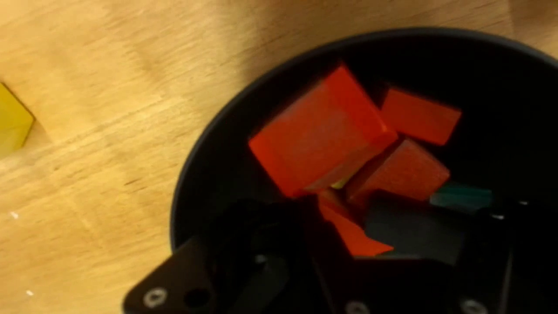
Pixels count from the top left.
Q: Suppose the yellow block at (16, 118) leans over sideways onto the large red block at (407, 173). Which side of the yellow block at (16, 118) should be propped, left or right, camera's view?
A: right
Q: In a y-up frame laid over the photo, is the y component of the offset vector from the yellow block at (16, 118) toward the large red block at (407, 173) negative or positive?
A: negative
Q: If the yellow block at (16, 118) were knocked straight sideways toward the closer of the photo's left and right edges, which edge would it head for, right or left?
A: left
Q: In a list sorted by decreasing x-coordinate, would an object exactly at the image centre come before or after the large red block at (407, 173)?
A: after
